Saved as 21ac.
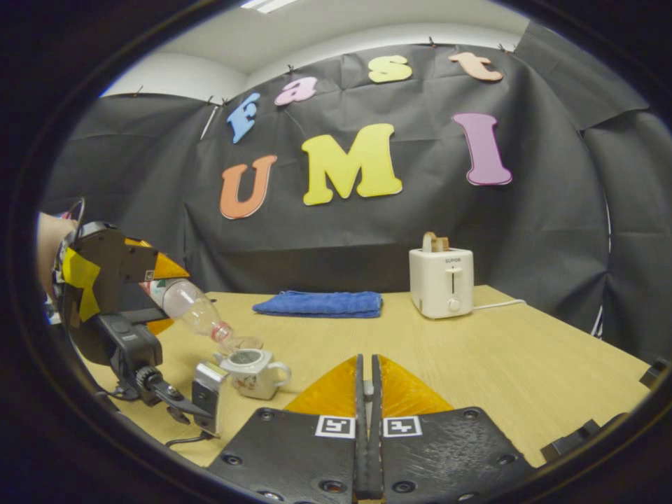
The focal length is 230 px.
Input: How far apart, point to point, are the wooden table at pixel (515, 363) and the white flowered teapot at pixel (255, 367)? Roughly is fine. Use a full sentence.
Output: The direct distance between the wooden table at pixel (515, 363) and the white flowered teapot at pixel (255, 367) works out to 35 centimetres.
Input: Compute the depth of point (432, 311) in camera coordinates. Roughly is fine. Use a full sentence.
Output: The scene depth at point (432, 311) is 44 centimetres.
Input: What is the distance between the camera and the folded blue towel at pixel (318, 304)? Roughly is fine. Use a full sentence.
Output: The folded blue towel at pixel (318, 304) is at a depth of 59 centimetres.
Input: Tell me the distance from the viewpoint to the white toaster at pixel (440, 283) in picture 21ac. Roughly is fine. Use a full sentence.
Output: The distance between the lens and the white toaster at pixel (440, 283) in picture 21ac is 43 centimetres.
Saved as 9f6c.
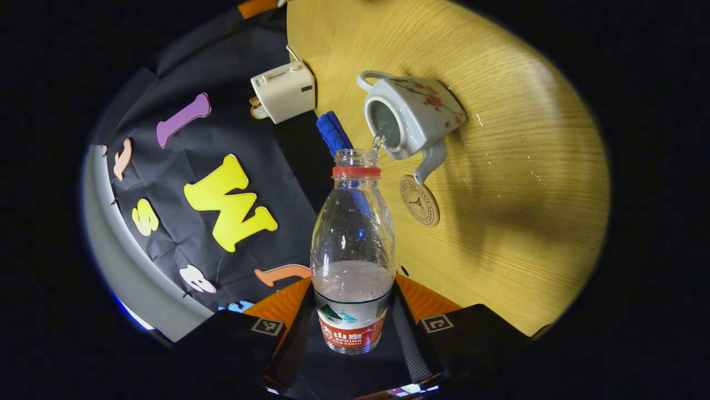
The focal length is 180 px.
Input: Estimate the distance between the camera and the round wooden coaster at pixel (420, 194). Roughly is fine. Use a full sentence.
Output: The image puts the round wooden coaster at pixel (420, 194) at a depth of 25 centimetres.
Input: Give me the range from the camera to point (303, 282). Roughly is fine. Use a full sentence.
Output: The depth of point (303, 282) is 12 centimetres.
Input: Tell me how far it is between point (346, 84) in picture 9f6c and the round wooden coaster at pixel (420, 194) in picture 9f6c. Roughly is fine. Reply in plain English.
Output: Straight-line distance, point (346, 84) in picture 9f6c to the round wooden coaster at pixel (420, 194) in picture 9f6c: 24 centimetres.
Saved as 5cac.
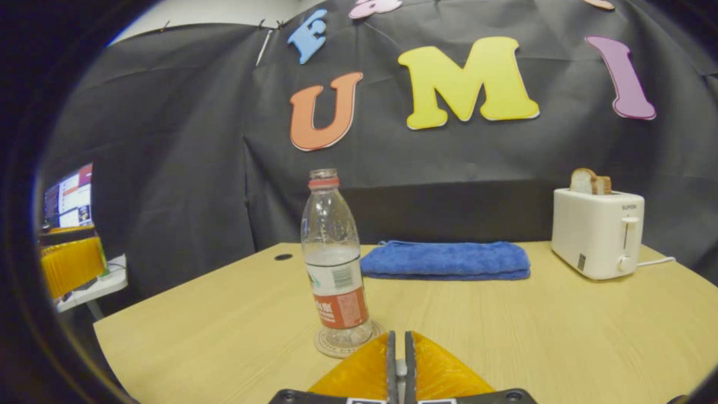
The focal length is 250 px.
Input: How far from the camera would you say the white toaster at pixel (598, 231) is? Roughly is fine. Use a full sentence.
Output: The camera sees the white toaster at pixel (598, 231) at a depth of 25 centimetres.
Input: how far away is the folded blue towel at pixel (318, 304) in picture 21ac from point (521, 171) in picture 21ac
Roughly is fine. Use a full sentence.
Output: In the real scene, point (521, 171) in picture 21ac and the folded blue towel at pixel (318, 304) in picture 21ac are separated by 78 centimetres, point to point.
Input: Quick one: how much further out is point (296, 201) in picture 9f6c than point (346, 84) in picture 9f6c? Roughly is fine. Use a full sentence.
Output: With point (346, 84) in picture 9f6c set to zero depth, point (296, 201) in picture 9f6c sits at 36 centimetres.
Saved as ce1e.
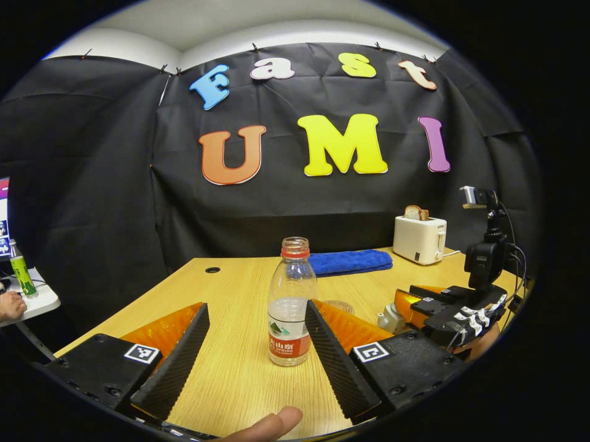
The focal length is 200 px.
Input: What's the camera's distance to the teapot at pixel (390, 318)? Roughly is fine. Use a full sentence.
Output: The distance from the camera to the teapot at pixel (390, 318) comes out to 24 centimetres.
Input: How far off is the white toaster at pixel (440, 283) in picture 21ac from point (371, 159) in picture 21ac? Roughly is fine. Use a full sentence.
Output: A straight line from point (371, 159) in picture 21ac to the white toaster at pixel (440, 283) in picture 21ac would be 53 centimetres long.
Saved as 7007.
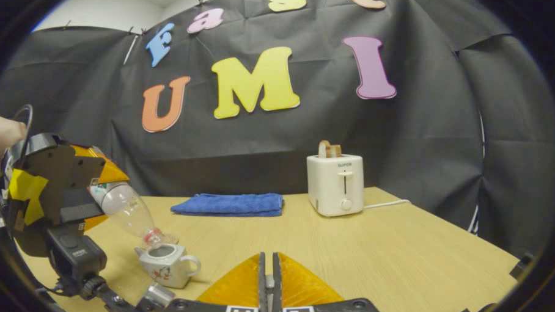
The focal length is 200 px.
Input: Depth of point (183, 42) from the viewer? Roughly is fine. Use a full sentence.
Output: The z-distance from the camera to point (183, 42) is 85 centimetres.
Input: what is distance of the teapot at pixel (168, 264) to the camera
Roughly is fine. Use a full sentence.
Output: Relative to the camera, the teapot at pixel (168, 264) sits at a depth of 18 centimetres.
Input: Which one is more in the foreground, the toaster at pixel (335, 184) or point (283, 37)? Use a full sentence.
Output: For the toaster at pixel (335, 184) versus point (283, 37), closer to the camera is the toaster at pixel (335, 184).
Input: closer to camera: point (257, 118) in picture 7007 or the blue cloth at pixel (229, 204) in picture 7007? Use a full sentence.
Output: Comparing point (257, 118) in picture 7007 and the blue cloth at pixel (229, 204) in picture 7007, the smaller distance from the camera belongs to the blue cloth at pixel (229, 204) in picture 7007.
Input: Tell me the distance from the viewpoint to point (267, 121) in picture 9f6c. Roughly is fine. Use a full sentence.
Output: Point (267, 121) in picture 9f6c sits 53 centimetres from the camera.
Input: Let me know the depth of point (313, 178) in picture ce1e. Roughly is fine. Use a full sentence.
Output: Point (313, 178) in picture ce1e is at a depth of 72 centimetres.
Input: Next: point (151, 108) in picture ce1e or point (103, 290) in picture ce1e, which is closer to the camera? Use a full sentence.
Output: Between point (151, 108) in picture ce1e and point (103, 290) in picture ce1e, the one more in the foreground is point (103, 290) in picture ce1e.
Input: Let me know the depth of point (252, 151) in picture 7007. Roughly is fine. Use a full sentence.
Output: The distance from the camera to point (252, 151) in picture 7007 is 73 centimetres.
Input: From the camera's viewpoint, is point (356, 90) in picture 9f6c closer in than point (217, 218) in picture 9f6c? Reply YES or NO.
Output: YES
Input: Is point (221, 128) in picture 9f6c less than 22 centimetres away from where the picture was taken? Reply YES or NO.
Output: NO
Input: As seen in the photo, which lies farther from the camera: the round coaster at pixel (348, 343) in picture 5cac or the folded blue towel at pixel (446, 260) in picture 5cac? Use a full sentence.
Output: Of the round coaster at pixel (348, 343) in picture 5cac and the folded blue towel at pixel (446, 260) in picture 5cac, the one sitting further away is the folded blue towel.
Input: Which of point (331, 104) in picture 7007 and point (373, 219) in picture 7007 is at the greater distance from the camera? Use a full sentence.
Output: Comparing how far point (331, 104) in picture 7007 and point (373, 219) in picture 7007 are from the camera, the farther is point (331, 104) in picture 7007.
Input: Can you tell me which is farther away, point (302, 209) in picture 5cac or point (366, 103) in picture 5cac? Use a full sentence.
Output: Between point (302, 209) in picture 5cac and point (366, 103) in picture 5cac, the more distant from the lens is point (302, 209) in picture 5cac.
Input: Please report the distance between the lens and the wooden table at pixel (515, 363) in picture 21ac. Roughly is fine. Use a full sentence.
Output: The distance between the lens and the wooden table at pixel (515, 363) in picture 21ac is 20 centimetres.
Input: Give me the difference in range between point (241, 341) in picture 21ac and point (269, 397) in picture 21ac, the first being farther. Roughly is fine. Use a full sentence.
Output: The additional distance from the camera to point (241, 341) in picture 21ac, beyond point (269, 397) in picture 21ac, is 18 centimetres.
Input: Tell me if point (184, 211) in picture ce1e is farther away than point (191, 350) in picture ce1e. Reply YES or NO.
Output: YES
